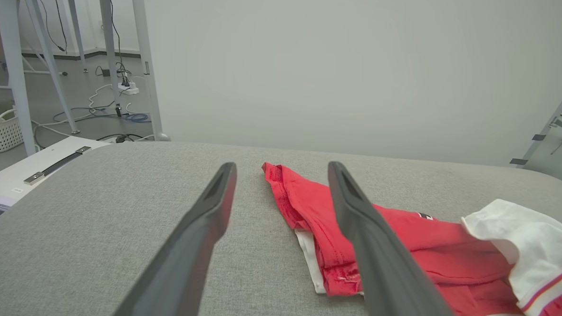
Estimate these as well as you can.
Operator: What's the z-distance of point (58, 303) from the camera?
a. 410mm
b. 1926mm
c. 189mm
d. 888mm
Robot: c
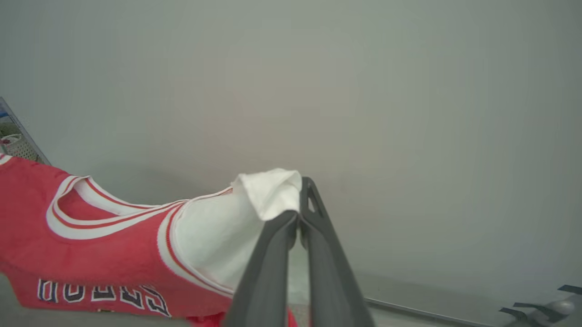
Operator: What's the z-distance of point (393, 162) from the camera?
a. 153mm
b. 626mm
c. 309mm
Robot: c
